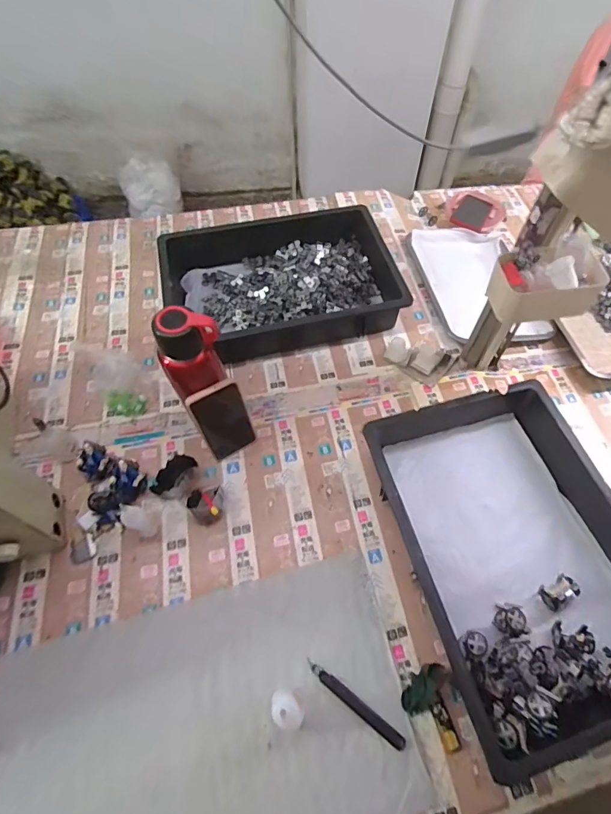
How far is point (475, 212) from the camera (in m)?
1.08
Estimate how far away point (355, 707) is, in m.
0.53
